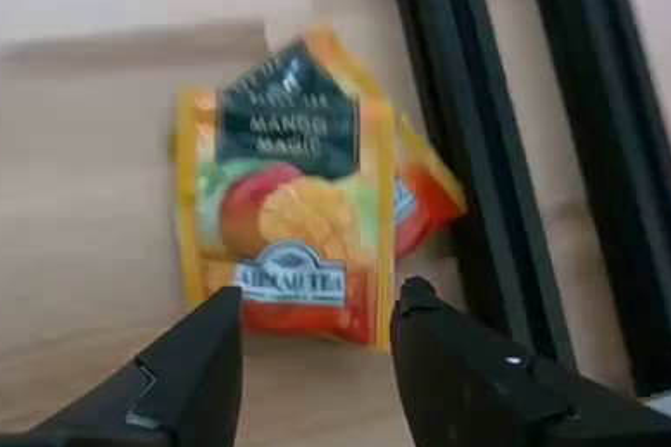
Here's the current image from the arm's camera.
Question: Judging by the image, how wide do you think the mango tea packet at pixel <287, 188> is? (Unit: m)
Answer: 0.069 m

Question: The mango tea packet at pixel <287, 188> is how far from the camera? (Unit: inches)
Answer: 6.9 in

